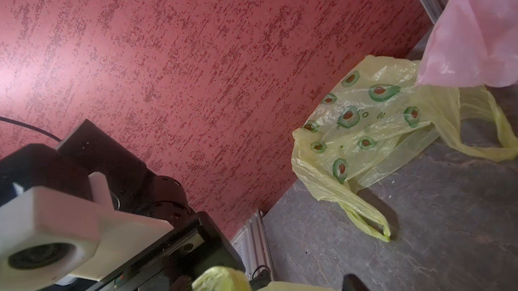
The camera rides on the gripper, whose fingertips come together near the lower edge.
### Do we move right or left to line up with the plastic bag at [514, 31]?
Right.

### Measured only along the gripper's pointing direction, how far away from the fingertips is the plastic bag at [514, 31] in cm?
25.5 cm.

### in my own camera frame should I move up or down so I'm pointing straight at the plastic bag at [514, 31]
Up.

